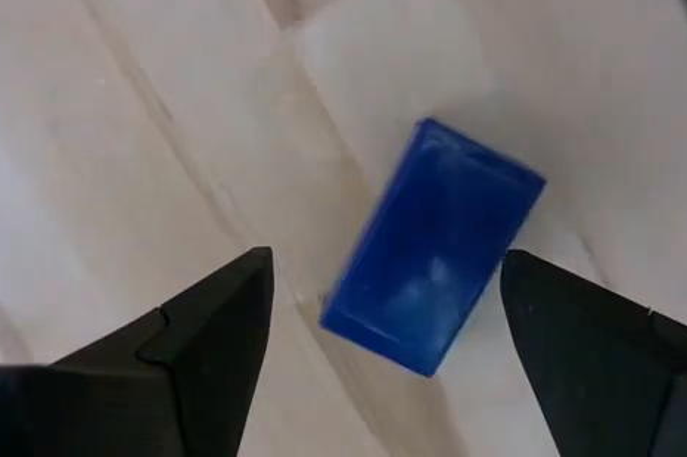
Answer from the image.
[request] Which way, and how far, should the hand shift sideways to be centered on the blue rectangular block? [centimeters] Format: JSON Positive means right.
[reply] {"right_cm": 1.3}
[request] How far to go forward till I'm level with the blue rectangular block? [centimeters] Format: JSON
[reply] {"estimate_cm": 1.6}
